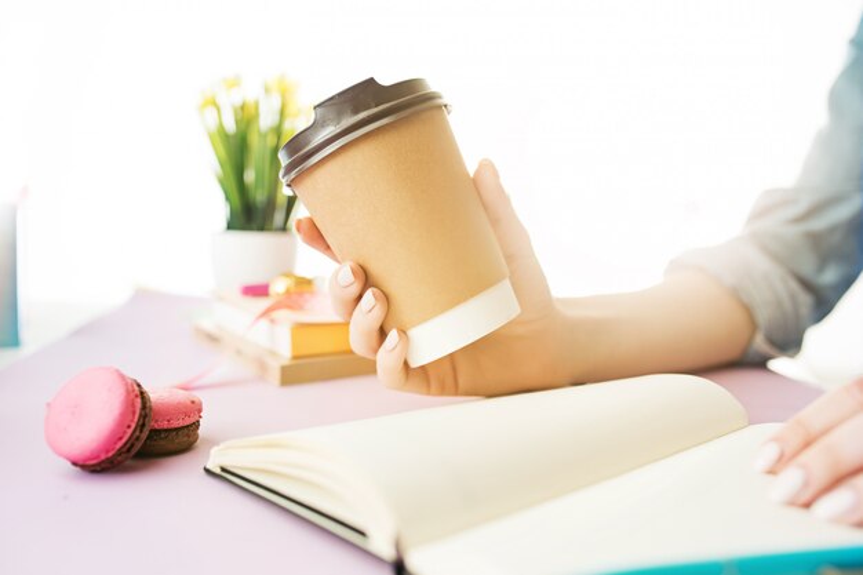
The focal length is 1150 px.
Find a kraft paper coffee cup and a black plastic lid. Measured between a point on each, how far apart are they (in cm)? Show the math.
Kraft paper coffee cup: pixel (403, 211), depth ≈ 46.4 cm
Black plastic lid: pixel (353, 119), depth ≈ 44.5 cm
Gap across the image ≈ 3.9 cm
Depth gap = 46.4 − 44.5 = 1.9 cm
Total distance = √(gap across the image² + depth gap²) = √(3.9² + 1.9²) = 4.3 cm
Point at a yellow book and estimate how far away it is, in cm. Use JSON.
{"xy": [281, 327], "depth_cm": 64.5}
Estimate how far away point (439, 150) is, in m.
0.471
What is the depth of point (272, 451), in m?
0.435
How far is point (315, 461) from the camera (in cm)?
41.5
